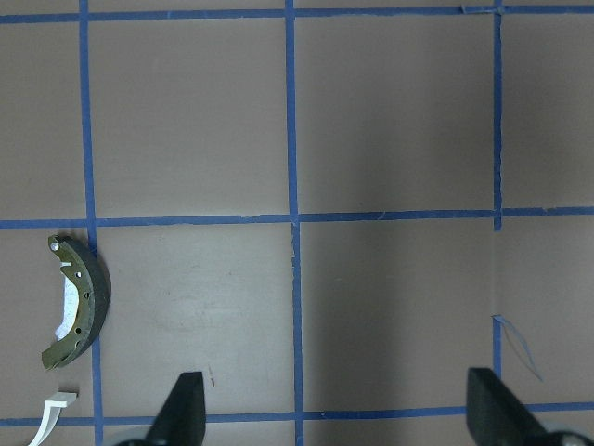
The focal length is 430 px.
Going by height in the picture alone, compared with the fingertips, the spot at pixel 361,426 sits lower.
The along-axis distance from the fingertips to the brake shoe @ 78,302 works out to 33cm.
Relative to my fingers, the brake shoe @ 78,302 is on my left.
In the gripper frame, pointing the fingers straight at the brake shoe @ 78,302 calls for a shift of 27cm to the left and 7cm down.
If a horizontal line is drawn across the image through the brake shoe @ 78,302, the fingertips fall below it.
